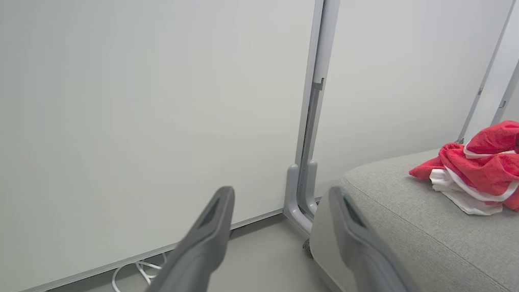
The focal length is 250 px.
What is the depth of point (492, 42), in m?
1.117
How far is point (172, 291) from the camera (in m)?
0.063
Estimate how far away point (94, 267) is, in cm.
57.2
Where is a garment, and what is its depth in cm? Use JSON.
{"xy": [504, 166], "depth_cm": 36.5}
